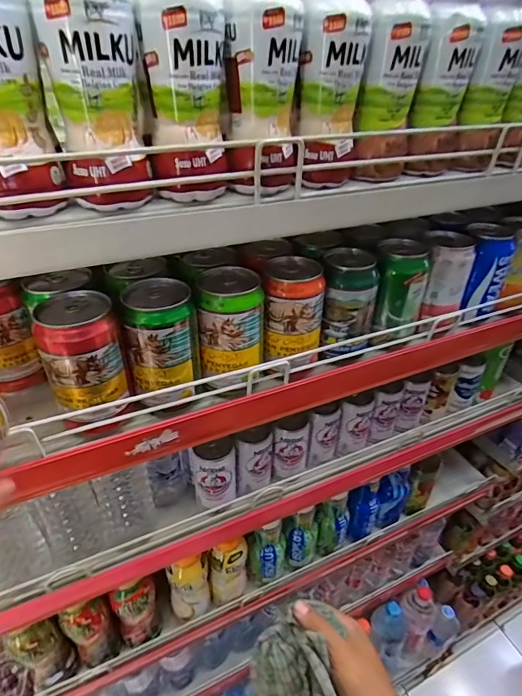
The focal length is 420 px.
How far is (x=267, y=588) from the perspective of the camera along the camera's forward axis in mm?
672

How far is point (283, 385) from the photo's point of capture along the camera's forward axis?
1.406 feet

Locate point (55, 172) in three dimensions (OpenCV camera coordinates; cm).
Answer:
(-12.6, -10.8, 25.7)

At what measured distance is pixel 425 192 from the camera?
0.45 metres

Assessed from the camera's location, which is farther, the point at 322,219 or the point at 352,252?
the point at 322,219

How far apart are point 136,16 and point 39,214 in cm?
12.7

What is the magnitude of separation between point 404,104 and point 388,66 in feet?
0.10

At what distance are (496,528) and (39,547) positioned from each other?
3.883 ft

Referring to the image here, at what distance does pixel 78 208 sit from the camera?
0.901ft

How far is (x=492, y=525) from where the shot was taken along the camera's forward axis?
1.13 meters

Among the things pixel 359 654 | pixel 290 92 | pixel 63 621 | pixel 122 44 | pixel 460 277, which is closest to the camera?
pixel 122 44

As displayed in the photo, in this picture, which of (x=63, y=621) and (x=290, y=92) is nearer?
(x=290, y=92)

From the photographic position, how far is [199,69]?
25.0 cm

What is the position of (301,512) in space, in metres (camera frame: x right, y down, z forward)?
(0.063, 0.252, 0.642)

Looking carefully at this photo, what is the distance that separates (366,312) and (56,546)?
438mm

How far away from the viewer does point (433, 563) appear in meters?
1.03

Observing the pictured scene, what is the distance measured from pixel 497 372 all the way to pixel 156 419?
1.824 feet

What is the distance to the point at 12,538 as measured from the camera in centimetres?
44.5

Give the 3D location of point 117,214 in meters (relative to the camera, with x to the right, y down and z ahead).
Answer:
(-0.096, -0.089, 0.281)

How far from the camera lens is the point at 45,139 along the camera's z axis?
0.817 ft

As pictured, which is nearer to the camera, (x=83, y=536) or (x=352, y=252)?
(x=352, y=252)

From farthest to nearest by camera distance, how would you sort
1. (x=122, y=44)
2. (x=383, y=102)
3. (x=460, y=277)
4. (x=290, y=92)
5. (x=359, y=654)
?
(x=460, y=277) > (x=359, y=654) > (x=383, y=102) > (x=290, y=92) > (x=122, y=44)

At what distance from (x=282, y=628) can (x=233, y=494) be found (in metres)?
0.16
